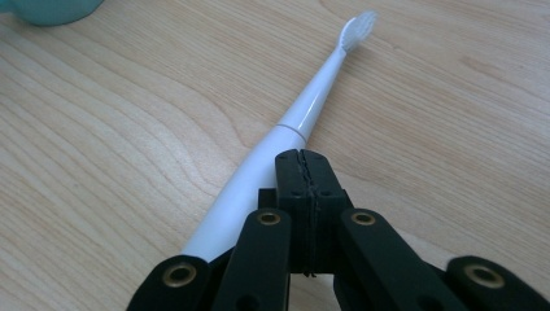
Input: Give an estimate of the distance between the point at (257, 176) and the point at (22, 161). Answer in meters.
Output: ~0.127 meters
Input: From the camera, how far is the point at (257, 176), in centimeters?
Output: ~9.8 centimeters
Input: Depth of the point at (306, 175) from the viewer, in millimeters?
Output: ~88 millimeters
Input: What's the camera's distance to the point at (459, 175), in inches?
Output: ~4.9 inches
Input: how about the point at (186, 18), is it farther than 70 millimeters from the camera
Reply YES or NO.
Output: YES
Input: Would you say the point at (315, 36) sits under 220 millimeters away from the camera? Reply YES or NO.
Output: YES
